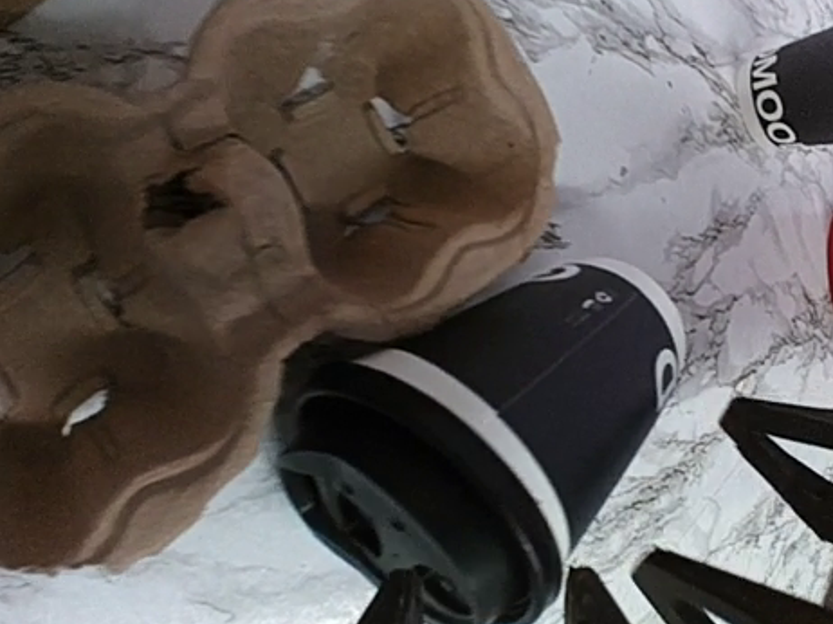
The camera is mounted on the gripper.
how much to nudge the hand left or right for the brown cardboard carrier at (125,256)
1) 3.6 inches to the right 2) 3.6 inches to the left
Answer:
2
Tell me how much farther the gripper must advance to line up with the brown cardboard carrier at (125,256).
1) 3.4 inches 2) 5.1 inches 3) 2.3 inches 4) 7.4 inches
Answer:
3
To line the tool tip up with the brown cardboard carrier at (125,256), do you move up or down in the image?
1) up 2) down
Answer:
1
